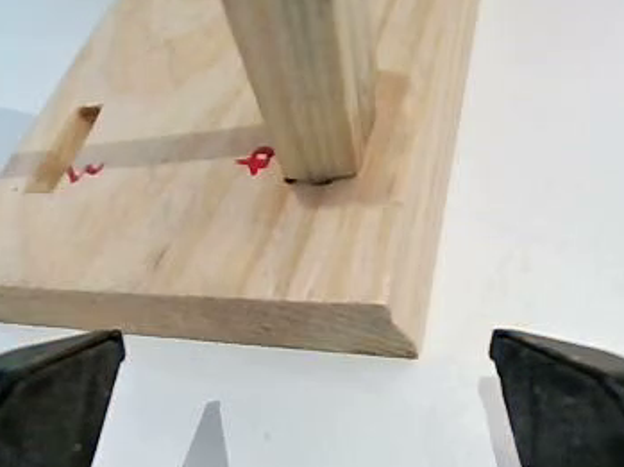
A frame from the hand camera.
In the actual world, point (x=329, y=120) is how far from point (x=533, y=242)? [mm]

57 mm

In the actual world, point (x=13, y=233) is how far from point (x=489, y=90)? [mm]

150 mm

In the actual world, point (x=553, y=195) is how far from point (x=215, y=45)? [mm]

118 mm

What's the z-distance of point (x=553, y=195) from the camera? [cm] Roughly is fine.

14 cm

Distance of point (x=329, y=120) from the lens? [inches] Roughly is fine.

5 in

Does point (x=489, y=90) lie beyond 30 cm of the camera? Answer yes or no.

no

